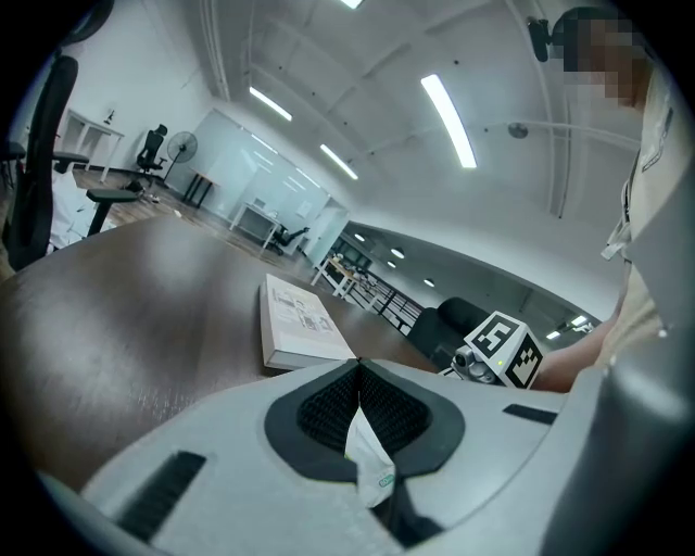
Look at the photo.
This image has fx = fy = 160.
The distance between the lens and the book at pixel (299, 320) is 1.0 ft.
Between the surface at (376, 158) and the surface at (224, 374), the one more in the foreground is the surface at (224, 374).
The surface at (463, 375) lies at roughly 0.6 ft from the camera.
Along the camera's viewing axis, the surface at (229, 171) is 10.5 ft out.
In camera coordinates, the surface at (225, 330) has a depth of 0.7 ft.
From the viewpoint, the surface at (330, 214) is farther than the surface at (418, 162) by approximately 8.3 ft.
